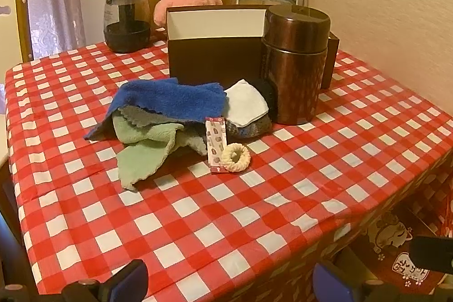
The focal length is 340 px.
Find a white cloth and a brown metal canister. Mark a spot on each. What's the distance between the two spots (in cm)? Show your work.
White cloth: at (246, 106), depth ≈ 54.4 cm
Brown metal canister: at (296, 32), depth ≈ 47.7 cm
Difference in the image plane ≈ 12.9 cm
Depth difference = 54.4 - 47.7 = 6.7 cm
Total distance = sqrt(difference in the image plane^2 + depth difference^2) = sqrt(12.9^2 + 6.7^2) = 14.5 cm
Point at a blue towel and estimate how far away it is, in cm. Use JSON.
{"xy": [166, 97], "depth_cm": 52.2}
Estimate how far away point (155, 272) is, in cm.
36.5
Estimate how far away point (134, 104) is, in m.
0.518
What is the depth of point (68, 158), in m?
0.498
